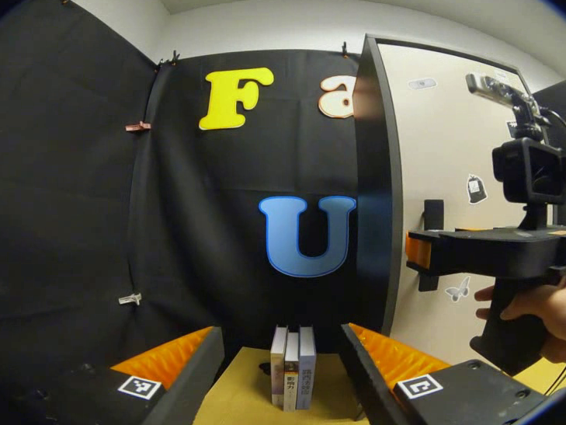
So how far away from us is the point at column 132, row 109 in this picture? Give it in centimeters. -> Roughly 70.7 cm from the viewpoint.
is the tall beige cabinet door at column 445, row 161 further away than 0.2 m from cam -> Yes.
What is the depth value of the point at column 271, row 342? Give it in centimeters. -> Roughly 76.3 cm from the viewpoint.
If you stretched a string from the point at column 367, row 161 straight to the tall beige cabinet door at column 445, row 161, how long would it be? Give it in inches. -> Roughly 7.9 in in a straight line.
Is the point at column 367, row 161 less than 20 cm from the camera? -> No.
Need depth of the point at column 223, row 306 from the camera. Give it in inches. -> 30.6 in from the camera.
